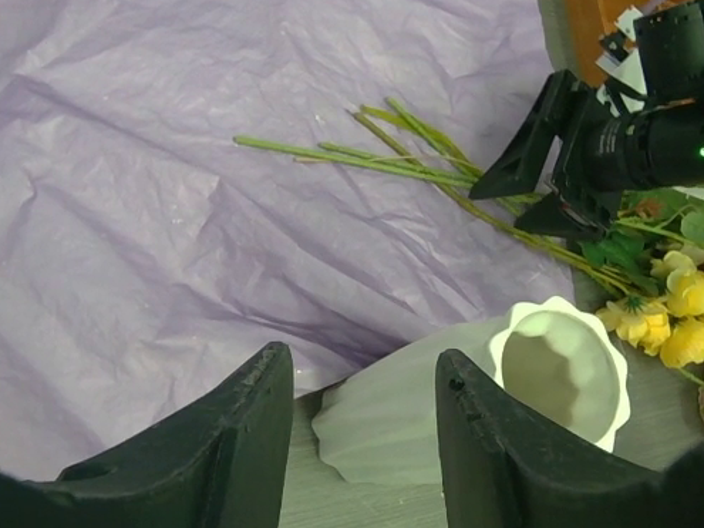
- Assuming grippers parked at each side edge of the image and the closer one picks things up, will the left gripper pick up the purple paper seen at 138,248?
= yes
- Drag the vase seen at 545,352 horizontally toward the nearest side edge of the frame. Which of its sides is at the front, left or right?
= right
